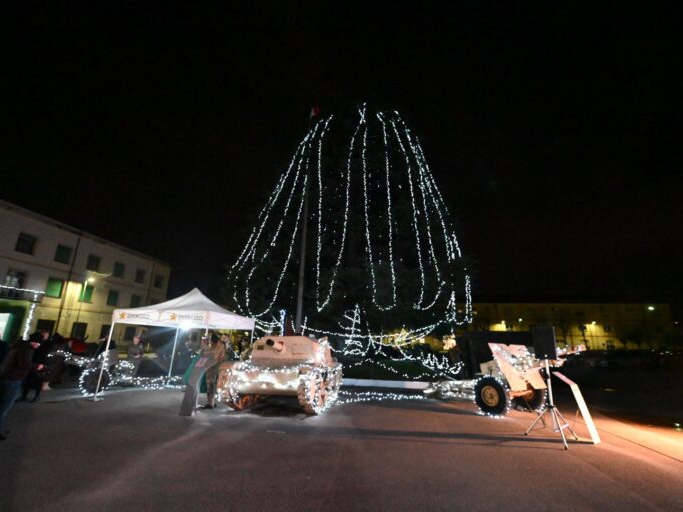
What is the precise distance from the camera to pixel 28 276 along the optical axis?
943 inches

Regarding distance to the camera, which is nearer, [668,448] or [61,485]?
[61,485]

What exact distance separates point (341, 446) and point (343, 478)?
4.89ft

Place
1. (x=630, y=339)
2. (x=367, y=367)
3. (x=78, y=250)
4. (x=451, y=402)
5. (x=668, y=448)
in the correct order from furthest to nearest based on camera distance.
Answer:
(x=630, y=339), (x=78, y=250), (x=367, y=367), (x=451, y=402), (x=668, y=448)

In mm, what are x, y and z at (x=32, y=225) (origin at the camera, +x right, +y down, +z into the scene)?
(-21610, -2136, 24414)

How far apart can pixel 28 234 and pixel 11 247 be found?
1488 mm

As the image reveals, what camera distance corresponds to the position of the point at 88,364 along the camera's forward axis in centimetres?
1024

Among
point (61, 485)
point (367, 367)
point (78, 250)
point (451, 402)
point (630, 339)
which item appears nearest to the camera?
point (61, 485)

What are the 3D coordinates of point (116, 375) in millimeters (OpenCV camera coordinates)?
(-7604, 4037, 11834)

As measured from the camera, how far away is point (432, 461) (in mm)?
5127

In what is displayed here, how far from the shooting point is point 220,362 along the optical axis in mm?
9265

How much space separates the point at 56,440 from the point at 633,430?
11092mm

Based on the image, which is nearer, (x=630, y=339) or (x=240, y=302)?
(x=240, y=302)

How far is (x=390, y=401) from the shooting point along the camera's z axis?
11.0m

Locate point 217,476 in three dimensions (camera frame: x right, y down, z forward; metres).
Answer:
(-1.50, 2.67, 4.26)

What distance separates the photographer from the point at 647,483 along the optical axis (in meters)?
4.50

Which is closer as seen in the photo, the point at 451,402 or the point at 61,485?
the point at 61,485

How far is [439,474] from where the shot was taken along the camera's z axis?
4587mm

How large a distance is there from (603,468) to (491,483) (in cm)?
202

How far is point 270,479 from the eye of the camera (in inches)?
166

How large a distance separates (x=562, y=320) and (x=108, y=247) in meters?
78.2

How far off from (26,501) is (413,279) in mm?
15724

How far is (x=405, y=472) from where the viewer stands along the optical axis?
462 cm
